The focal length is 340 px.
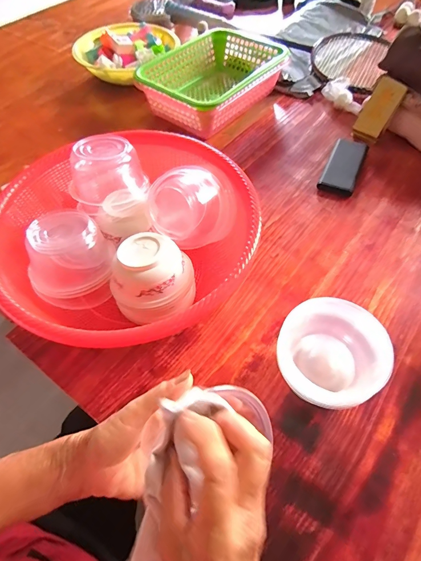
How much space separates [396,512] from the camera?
1.181ft

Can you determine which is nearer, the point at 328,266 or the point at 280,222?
the point at 328,266

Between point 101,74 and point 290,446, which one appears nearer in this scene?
point 290,446

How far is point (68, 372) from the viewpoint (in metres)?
0.454

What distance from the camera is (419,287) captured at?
50.7 cm

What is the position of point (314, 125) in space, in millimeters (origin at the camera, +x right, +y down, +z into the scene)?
(225, -334, 741)

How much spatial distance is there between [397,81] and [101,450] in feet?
2.555

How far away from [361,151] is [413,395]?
18.68 inches

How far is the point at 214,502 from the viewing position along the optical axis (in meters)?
0.188

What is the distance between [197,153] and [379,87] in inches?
16.66

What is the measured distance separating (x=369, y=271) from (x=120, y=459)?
433 millimetres

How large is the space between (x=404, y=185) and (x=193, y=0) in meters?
0.957

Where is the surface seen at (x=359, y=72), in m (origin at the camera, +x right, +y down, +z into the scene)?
(0.379, -0.532, 0.876)

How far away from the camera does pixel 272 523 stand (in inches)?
14.22

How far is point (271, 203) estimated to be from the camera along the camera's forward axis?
615 millimetres

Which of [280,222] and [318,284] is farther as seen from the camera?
[280,222]

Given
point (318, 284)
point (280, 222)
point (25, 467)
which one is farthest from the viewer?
point (280, 222)

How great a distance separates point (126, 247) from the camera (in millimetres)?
445

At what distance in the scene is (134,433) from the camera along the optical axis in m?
0.278

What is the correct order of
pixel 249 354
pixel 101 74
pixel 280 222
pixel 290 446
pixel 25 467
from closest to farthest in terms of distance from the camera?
pixel 25 467 < pixel 290 446 < pixel 249 354 < pixel 280 222 < pixel 101 74

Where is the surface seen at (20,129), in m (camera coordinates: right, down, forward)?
(-0.421, -0.334, 0.759)

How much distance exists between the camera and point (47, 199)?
1.739 ft

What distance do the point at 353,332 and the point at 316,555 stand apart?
22.8cm
